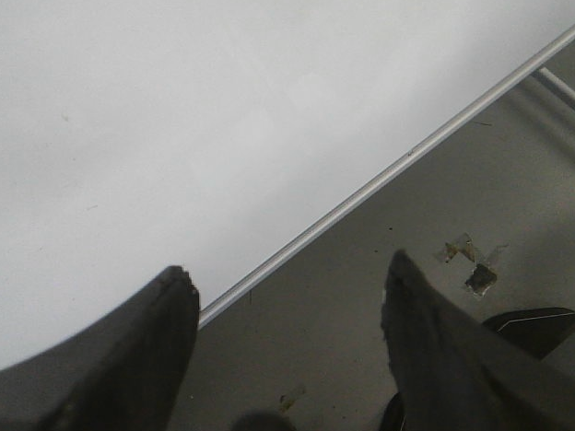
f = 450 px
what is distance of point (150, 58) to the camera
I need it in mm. Measured from the camera, point (150, 58) is 301 millimetres away.
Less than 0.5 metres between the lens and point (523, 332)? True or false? false
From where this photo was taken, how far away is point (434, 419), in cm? The camera sees point (434, 419) at a depth of 9.0 centimetres.
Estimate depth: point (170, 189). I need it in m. Looking through the camera, point (170, 189) is about 0.356 metres away.
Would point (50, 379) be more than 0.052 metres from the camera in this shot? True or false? true
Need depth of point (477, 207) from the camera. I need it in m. The distance from the camera to point (477, 207) is 1.140 metres.
